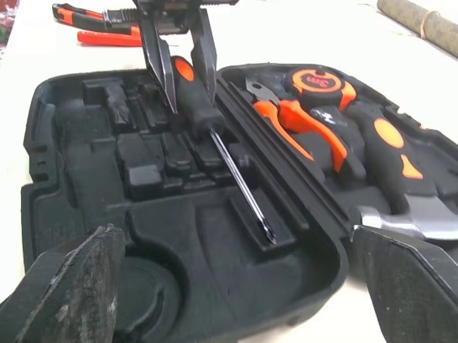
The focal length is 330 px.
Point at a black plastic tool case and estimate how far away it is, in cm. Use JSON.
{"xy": [204, 283], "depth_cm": 15.4}
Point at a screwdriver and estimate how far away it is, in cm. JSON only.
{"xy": [205, 119], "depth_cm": 23.5}
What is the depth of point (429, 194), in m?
0.207
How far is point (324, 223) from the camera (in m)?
0.177
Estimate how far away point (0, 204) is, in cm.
20.3
